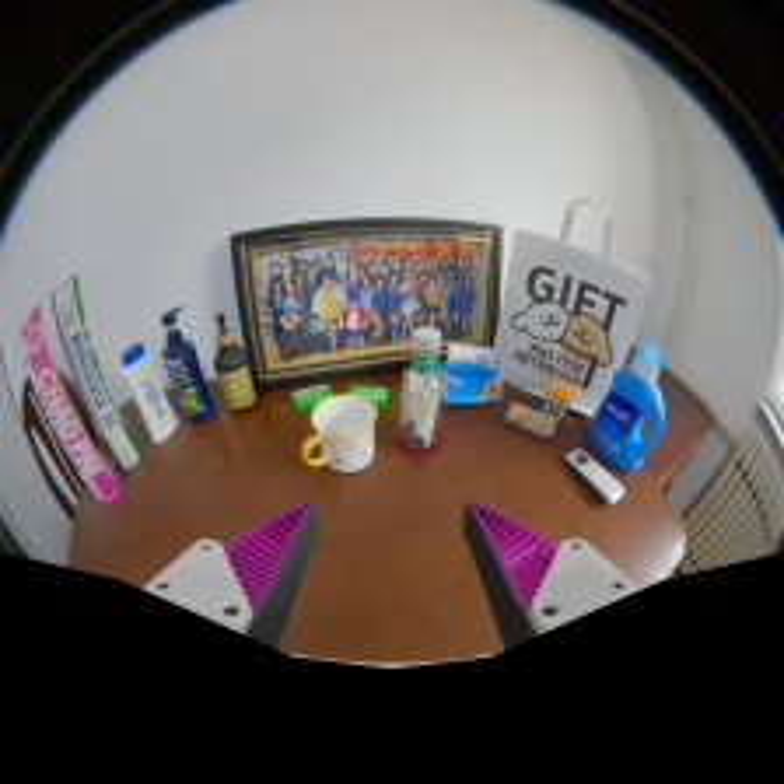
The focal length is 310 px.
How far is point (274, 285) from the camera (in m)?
0.560
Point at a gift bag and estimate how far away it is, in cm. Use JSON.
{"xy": [572, 323], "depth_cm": 52.7}
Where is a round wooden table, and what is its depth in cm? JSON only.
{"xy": [386, 561], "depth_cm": 34.7}
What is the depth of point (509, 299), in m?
0.599
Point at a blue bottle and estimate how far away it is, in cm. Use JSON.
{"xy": [631, 411], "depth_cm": 42.2}
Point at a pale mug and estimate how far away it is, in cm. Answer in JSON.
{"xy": [344, 435], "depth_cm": 41.0}
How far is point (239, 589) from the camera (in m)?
0.066
